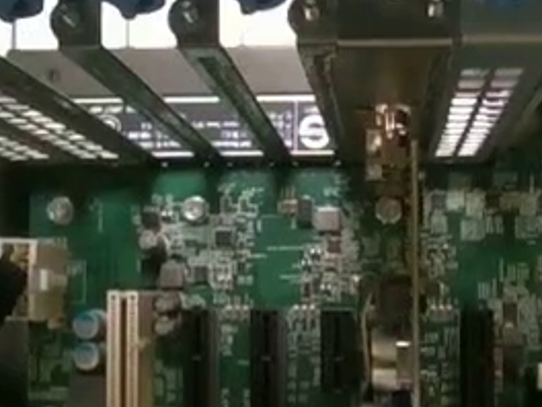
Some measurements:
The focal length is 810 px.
**Question:** which is nearer, the spot at x=485, y=284 or the spot at x=438, y=7
**Answer:** the spot at x=438, y=7

**Question:** which is nearer, the spot at x=306, y=35 or the spot at x=210, y=319
**Answer:** the spot at x=306, y=35

**Question:** which is nearer, the spot at x=185, y=52 or the spot at x=479, y=126
**Answer:** the spot at x=185, y=52

**Question:** How far does the camera sit from the spot at x=54, y=50 (millimeters)?
**Answer:** 153 millimetres

